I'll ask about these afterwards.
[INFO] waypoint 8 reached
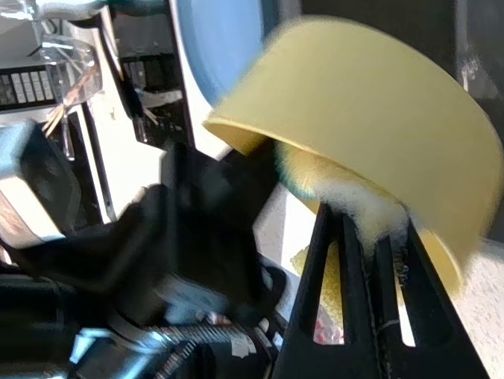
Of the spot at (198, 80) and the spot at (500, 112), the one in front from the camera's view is the spot at (500, 112).
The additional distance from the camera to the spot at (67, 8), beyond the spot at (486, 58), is 37 cm.
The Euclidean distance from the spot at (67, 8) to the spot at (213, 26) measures 41 cm.
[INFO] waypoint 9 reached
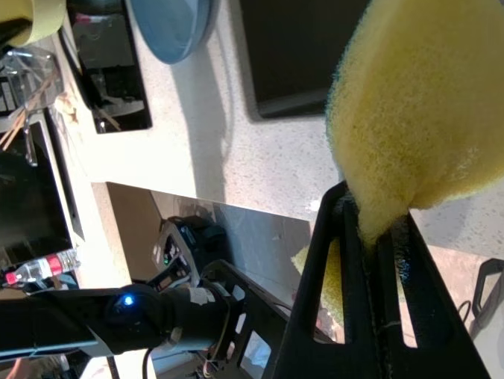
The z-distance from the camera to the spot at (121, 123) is 90 cm.
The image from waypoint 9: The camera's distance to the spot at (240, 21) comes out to 52 cm.
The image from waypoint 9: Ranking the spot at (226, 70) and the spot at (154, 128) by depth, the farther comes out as the spot at (154, 128).
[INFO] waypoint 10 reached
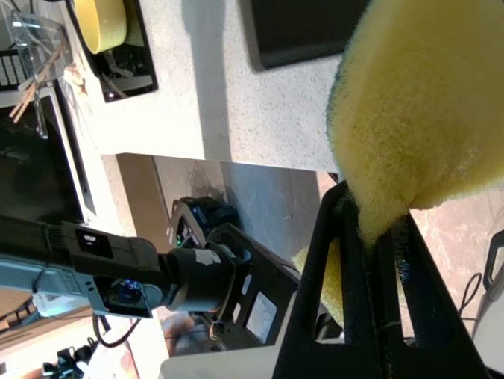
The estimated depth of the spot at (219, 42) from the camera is 57 cm.
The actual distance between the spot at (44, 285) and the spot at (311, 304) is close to 48 cm.
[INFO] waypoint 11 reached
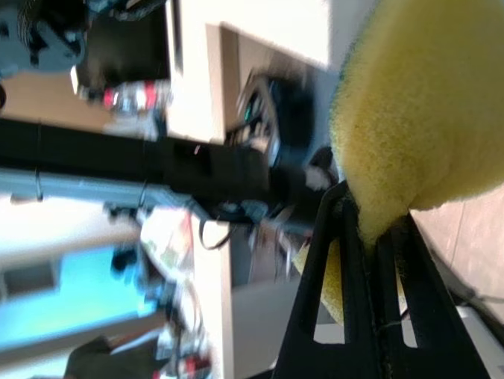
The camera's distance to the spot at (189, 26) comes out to 125 cm.
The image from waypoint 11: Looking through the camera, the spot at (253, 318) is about 175 cm away.
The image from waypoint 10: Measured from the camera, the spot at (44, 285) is 52 cm away.
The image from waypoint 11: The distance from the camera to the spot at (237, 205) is 54 cm.
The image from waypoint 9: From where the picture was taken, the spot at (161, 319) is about 62 cm away.
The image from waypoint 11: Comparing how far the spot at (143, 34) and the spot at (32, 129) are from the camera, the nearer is the spot at (32, 129).
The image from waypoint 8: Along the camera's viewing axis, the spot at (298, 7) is 44 cm out.
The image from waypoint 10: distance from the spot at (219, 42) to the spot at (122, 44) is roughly 34 cm
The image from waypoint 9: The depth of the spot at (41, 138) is 134 cm.
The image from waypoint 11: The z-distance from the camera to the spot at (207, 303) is 170 cm.
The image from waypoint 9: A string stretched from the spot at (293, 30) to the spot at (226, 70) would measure 9 cm.
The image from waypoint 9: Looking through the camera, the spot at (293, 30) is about 55 cm away.
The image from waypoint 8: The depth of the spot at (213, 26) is 56 cm.
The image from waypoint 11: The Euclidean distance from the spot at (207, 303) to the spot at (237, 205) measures 122 cm.
